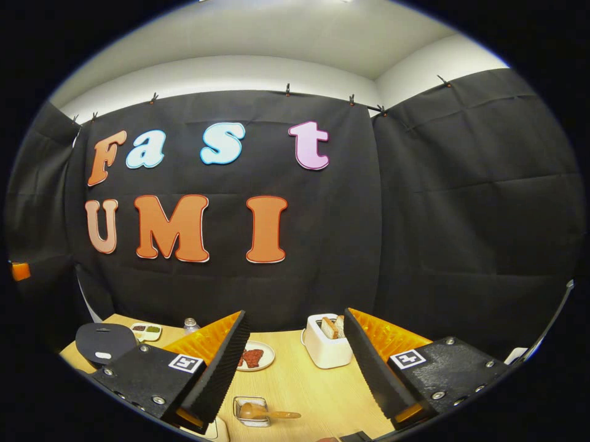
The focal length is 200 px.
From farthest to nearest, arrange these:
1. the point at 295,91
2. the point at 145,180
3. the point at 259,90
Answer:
the point at 295,91 > the point at 259,90 > the point at 145,180

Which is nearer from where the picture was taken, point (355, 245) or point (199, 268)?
point (199, 268)

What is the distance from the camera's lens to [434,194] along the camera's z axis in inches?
26.17

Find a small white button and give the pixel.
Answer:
[102,355]

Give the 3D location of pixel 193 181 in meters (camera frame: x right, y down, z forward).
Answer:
(-0.424, -0.192, 0.735)

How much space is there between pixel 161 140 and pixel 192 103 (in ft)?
0.90

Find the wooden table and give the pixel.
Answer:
(303, 384)

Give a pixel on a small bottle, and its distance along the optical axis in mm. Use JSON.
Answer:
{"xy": [191, 323], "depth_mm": 497}

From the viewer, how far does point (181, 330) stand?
66.0cm

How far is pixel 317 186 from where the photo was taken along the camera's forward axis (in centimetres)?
86.1

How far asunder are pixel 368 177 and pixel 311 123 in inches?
16.61

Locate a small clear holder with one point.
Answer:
(248, 409)

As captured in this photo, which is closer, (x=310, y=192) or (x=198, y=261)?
(x=198, y=261)

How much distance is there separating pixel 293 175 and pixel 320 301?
2.194 ft

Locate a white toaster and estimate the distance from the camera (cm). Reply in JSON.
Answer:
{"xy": [325, 345], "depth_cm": 45.5}

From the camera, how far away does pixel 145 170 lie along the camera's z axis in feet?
2.21

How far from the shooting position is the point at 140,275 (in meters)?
0.67

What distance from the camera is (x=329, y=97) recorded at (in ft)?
2.94

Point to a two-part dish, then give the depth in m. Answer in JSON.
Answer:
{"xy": [146, 332], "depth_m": 0.547}

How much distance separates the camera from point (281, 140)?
2.714 feet

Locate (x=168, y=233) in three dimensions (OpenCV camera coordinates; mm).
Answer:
(-530, 57, 700)

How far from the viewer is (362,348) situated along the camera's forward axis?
0.300ft

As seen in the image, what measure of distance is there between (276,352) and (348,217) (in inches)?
28.66
